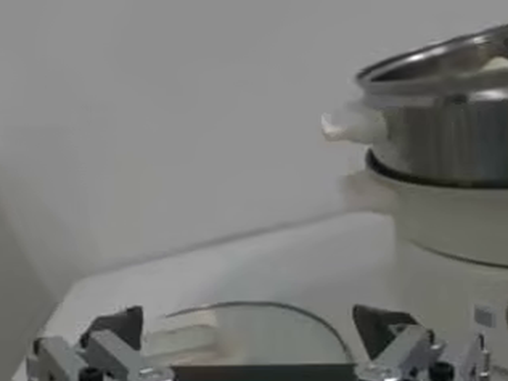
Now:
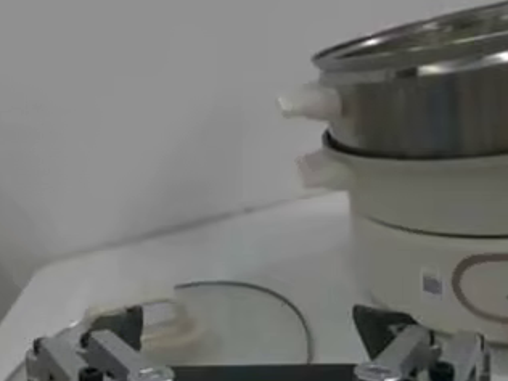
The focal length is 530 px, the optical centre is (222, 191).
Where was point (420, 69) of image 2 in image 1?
[471, 95]
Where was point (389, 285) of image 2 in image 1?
[437, 314]
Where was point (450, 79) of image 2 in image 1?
[504, 106]
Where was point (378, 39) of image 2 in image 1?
[424, 54]
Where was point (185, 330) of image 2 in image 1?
[223, 354]
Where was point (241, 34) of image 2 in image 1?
[279, 47]
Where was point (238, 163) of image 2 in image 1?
[275, 177]
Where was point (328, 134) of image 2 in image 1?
[372, 154]
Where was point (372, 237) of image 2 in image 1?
[418, 264]
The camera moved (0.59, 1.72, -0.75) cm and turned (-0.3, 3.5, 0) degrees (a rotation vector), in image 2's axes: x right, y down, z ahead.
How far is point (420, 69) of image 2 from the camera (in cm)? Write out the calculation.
Match in image 1: (471, 95)
Lens distortion: small
With the camera's turn undone = (471, 95) rotated by (0.3, -3.5, 0) degrees = (433, 95)
Disparity in y = 95 - 69 = 26 px
Pixels from centre = 95 - 191 = -96 px
Depth = (focal length * move down - pixels from centre * move ahead) / disparity = (530 * 1.72 - (-96) * (-0.75)) / 26 = (911.6 - 72) / 26 = 839.6 / 26 = 32.3 cm
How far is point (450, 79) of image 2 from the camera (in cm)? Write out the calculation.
Match in image 1: (504, 106)
Lens distortion: small
With the camera's turn undone = (504, 106) rotated by (0.3, -3.5, 0) degrees = (464, 106)
Disparity in y = 106 - 79 = 27 px
Pixels from centre = 106 - 191 = -85 px
Depth = (focal length * move down - pixels from centre * move ahead) / disparity = (530 * 1.72 - (-85) * (-0.75)) / 27 = (911.6 - 63.75) / 27 = 847.85 / 27 = 31.4 cm
